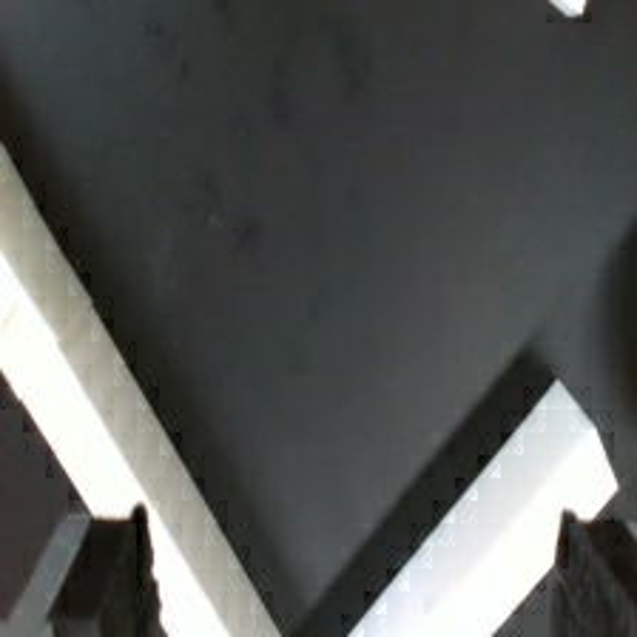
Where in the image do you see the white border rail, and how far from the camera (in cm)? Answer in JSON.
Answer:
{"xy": [81, 342], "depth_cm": 18.2}

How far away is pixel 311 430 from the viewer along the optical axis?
8.35 inches

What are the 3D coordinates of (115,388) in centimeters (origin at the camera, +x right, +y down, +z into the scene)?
(-8.8, 1.8, 19.0)

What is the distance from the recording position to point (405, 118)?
19.0cm

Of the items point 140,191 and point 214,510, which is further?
point 214,510

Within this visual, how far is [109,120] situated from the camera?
186 mm

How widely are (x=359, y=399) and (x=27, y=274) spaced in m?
0.138

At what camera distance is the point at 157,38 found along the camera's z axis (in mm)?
182

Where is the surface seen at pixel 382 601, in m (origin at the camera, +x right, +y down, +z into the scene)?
(0.029, 0.080, 0.223)

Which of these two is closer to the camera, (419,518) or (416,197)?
(416,197)

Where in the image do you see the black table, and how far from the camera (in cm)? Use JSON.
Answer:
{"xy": [314, 257], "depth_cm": 19.8}

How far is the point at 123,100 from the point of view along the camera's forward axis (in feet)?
0.607

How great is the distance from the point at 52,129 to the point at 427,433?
18.0 cm

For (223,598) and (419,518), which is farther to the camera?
(419,518)

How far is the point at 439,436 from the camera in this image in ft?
0.704

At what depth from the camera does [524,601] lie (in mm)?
232

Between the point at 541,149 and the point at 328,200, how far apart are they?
9.3 cm

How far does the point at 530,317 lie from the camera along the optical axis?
8.13 inches

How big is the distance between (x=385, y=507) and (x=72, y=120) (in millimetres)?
169
